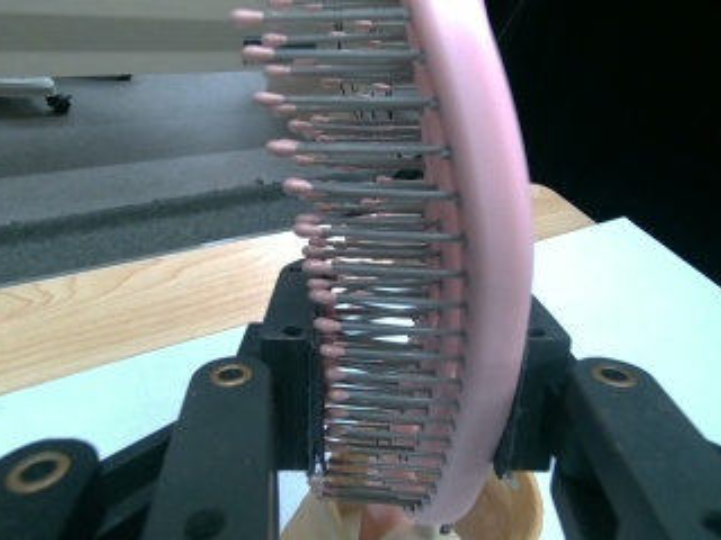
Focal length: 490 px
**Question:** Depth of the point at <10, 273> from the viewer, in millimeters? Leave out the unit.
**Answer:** 1049

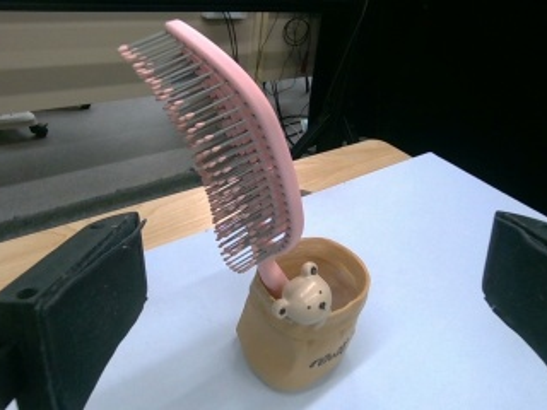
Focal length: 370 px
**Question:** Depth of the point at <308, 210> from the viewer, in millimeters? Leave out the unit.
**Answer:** 427

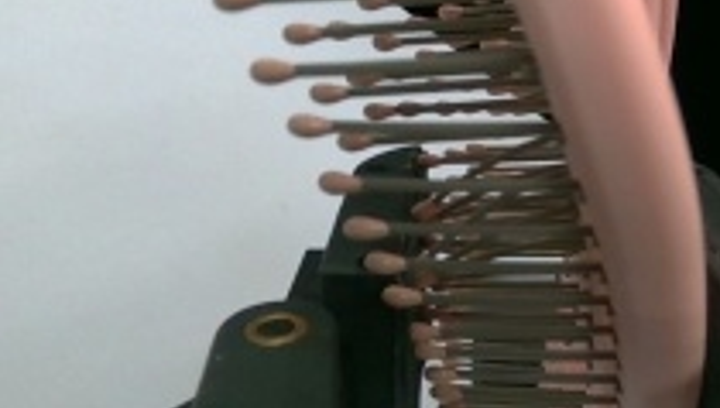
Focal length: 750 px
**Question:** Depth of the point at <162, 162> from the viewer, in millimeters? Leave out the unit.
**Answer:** 314

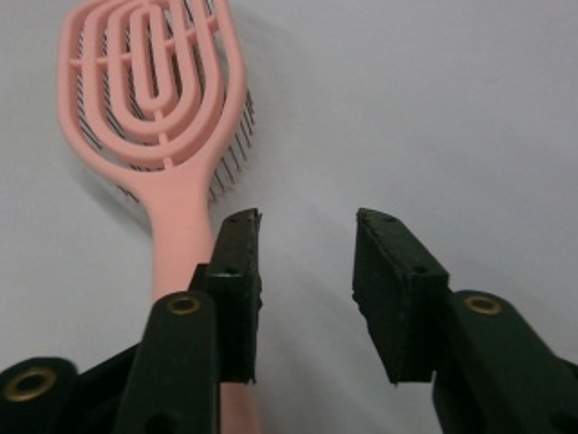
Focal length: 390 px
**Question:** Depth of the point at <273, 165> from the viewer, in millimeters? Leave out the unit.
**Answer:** 165

